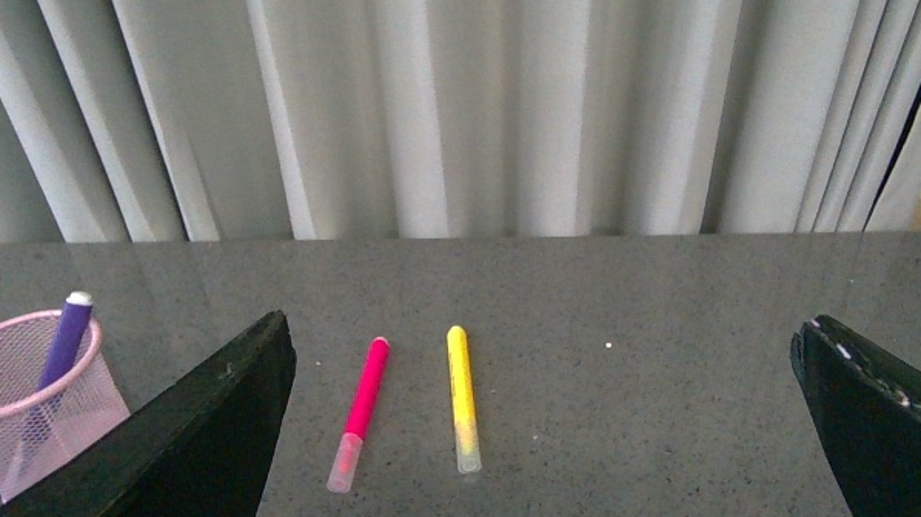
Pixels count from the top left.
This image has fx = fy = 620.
Prompt: Find the gripper displacement, left-right and up-down in the camera view, that aligns it with the pink pen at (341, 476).
(A) 0.103 m to the right; 0.293 m down
(B) 0.103 m to the left; 0.293 m up
(C) 0.103 m to the right; 0.293 m up
(D) 0.103 m to the left; 0.293 m down
Response: D

Prompt: How far do I need to slide sideways to line up with the yellow marker at (461, 383)?
(A) 0.026 m to the right
(B) 0.026 m to the left
Response: B

Prompt: How much more must the gripper move forward for its fingers to be level with the pink pen?
(A) 0.316 m
(B) 0.102 m
(C) 0.179 m
Response: C

Prompt: From the hand camera, give the yellow marker at (461, 383)'s vertical offset from the gripper centerline.
(A) 0.286 m down
(B) 0.286 m up
Response: A

